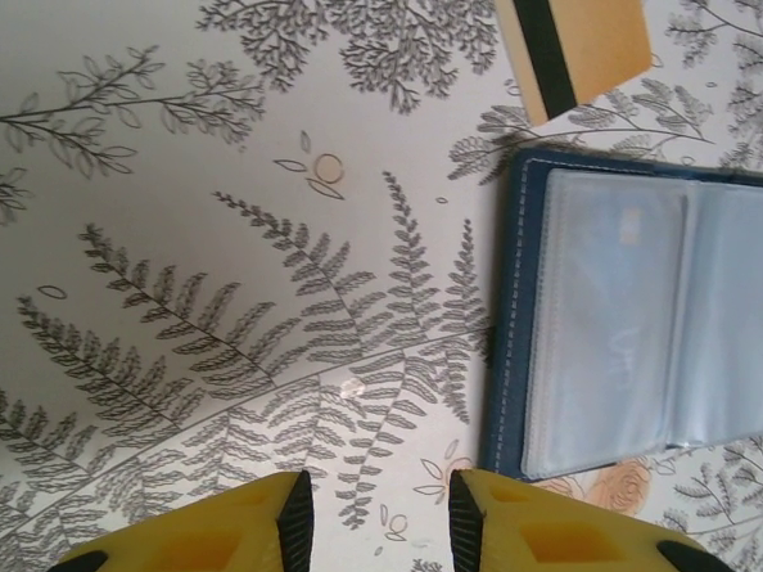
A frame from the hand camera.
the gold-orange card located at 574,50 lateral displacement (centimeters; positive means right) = 5.9
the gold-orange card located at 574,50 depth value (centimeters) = 14.9
